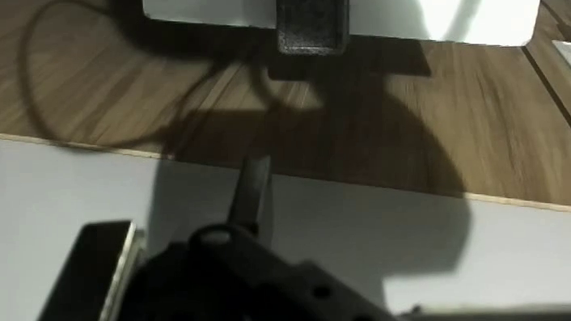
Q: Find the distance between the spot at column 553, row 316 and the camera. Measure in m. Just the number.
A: 0.094
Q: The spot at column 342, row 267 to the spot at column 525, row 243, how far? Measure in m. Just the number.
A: 0.164
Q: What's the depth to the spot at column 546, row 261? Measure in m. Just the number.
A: 0.484
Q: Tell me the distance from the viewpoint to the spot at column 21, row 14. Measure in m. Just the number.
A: 0.967
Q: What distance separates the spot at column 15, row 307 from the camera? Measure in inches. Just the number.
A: 16.4
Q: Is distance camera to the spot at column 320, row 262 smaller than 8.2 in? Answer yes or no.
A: no
